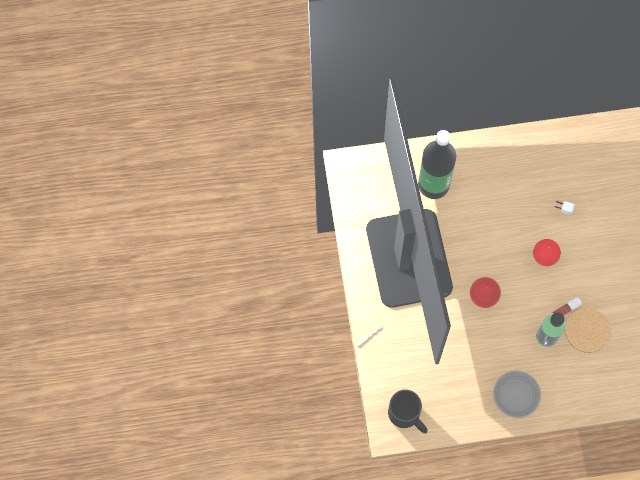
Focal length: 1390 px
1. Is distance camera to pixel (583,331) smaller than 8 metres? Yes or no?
yes
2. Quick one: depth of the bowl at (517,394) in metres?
roughly 3.16 metres
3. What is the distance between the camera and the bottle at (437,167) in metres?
roughly 3.12 metres
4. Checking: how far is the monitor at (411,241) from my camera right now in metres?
roughly 3.04 metres
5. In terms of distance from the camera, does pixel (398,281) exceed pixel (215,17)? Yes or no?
no
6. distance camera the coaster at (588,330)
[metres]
roughly 3.20 metres
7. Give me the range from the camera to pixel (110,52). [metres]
roughly 4.46 metres
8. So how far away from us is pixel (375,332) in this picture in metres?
roughly 3.20 metres
